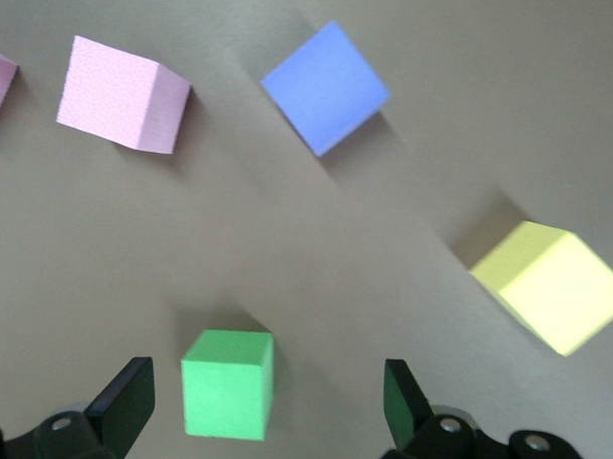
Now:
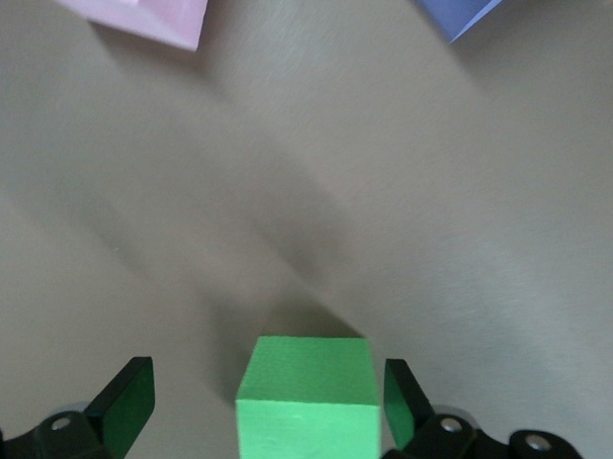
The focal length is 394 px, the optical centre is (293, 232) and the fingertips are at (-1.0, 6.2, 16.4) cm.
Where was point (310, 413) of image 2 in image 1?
[224, 370]
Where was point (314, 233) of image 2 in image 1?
[239, 265]
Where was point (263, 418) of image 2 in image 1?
[197, 372]
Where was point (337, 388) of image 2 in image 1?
[242, 357]
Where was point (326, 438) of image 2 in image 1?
[232, 385]
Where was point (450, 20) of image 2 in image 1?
[317, 145]
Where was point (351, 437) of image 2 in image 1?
[246, 384]
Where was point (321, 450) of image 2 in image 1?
[229, 392]
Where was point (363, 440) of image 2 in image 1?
[252, 386]
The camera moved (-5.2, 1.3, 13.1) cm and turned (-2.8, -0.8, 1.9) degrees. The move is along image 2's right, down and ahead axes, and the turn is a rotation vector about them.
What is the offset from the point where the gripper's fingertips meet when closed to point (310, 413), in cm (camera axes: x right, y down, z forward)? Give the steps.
Same point in image 1: (224, 370)
Lens distortion: small
With the camera's turn undone = (224, 370) rotated by (2.8, 0.8, -1.9) degrees = (235, 351)
Disparity in x = 235 - 310 = -75 px
Pixels from centre = 235 - 293 = -58 px
Depth = (focal length * move right - pixels from centre * move ahead) / disparity = (394 * (-5.2) - (-58) * 13.1) / (-75) = (-2048.8 - (-759.8)) / (-75) = -1289 / (-75) = 17.2 cm
Right of the camera = (x - centre x) * depth / focal length = (310 - 293) * 17.2 / 394 = 0.7 cm
Down from the camera = (y - centre y) * depth / focal length = (413 - 232) * 17.2 / 394 = 7.9 cm
From the fingertips = (right, down, depth) - fingertips = (0.7, 7.9, 17.2) - (-1.0, 6.2, 16.4) = (1.7, 1.7, 0.8) cm
If I closed now, would that point be between the fingertips? no
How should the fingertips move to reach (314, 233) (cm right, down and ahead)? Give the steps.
Same point in image 1: (239, 265)
Lens distortion: small
With the camera's turn undone = (239, 265) rotated by (2.8, 0.8, -1.9) degrees = (246, 247)
Disparity in x = 246 - 314 = -68 px
Pixels from centre = 246 - 293 = -47 px
Depth = (focal length * move right - pixels from centre * move ahead) / disparity = (394 * (-5.2) - (-47) * 13.1) / (-68) = (-2048.8 - (-615.7)) / (-68) = -1433.1 / (-68) = 21.1 cm
Right of the camera = (x - centre x) * depth / focal length = (314 - 293) * 21.1 / 394 = 1.1 cm
Down from the camera = (y - centre y) * depth / focal length = (233 - 232) * 21.1 / 394 = 0.1 cm
From the fingertips = (right, down, depth) - fingertips = (1.1, 0.1, 21.1) - (-1.0, 6.2, 16.4) = (2.1, -6.1, 4.7) cm
If I closed now, would that point be between the fingertips? no
